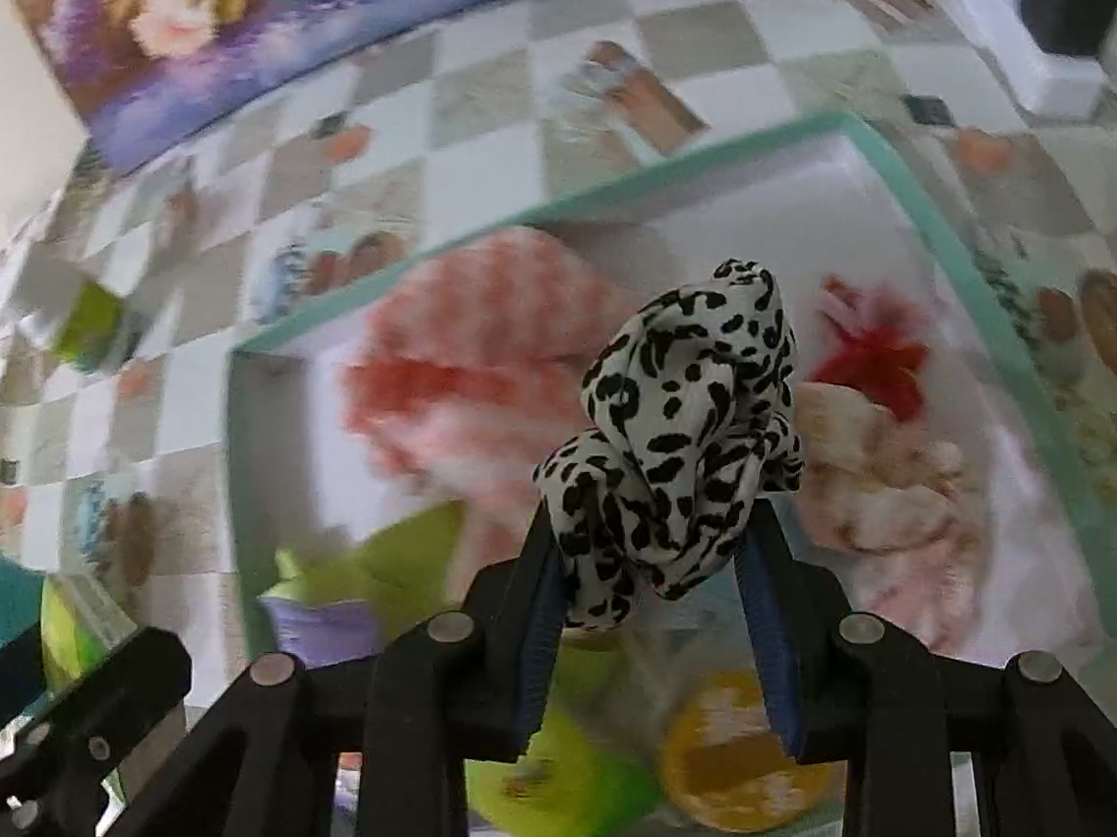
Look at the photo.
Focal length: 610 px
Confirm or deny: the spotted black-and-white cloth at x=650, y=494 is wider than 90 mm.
No
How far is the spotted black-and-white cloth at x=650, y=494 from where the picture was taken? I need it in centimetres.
10.4 cm
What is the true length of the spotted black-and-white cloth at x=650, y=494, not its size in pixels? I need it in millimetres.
63 mm
